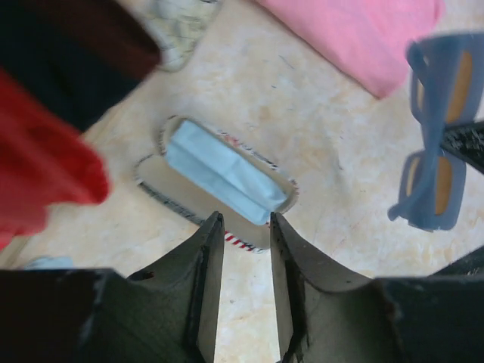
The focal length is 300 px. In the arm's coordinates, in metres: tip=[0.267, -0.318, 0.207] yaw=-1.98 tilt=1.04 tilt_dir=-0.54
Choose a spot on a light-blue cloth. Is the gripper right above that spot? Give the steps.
Light-blue cloth: at (197, 154)
Going straight down, the gripper lands at: (212, 224)
Offset right in the image ≈ -0.019 m
Offset up in the image ≈ 0.072 m
Image right, in the arm's axes = (cos(yaw), sin(yaw)) = (cos(-1.98), sin(-1.98)) = (-0.398, -0.917)
Image up, in the arm's axes = (-sin(yaw), cos(yaw)) = (0.917, -0.398)
Move = offset right · image right + offset up · image up = -0.019 · (-0.398, -0.917) + 0.072 · (0.917, -0.398) = (0.074, -0.011) m
Target = tip + move = (0.267, -0.318) + (0.074, -0.011) = (0.341, -0.329) m
Length of the move = √(0.074² + (-0.011)²) = 0.075 m
Lined up (within 0.02 m)? 0.075 ≥ 0.02, so no
